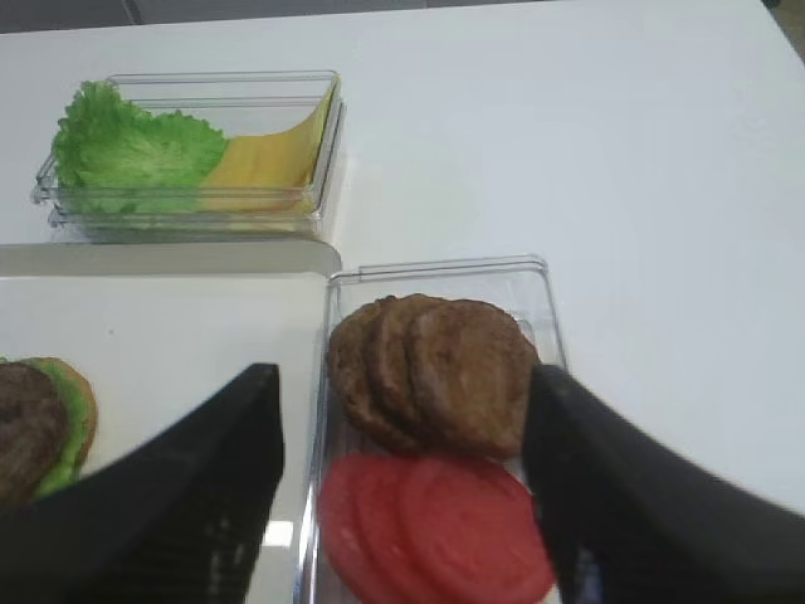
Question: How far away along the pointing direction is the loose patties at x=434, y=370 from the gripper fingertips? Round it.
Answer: Ignoring sideways offset, the loose patties at x=434, y=370 is ahead of the fingertips along the tool axis by 17 cm.

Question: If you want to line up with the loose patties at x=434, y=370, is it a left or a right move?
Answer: In the photo, the loose patties at x=434, y=370 is found to the right of the gripper.

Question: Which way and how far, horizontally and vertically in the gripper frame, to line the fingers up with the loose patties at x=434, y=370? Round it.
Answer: In the end effector's frame, pointing the fingers straight at the loose patties at x=434, y=370 calls for a shift of 2 cm right and 9 cm down.

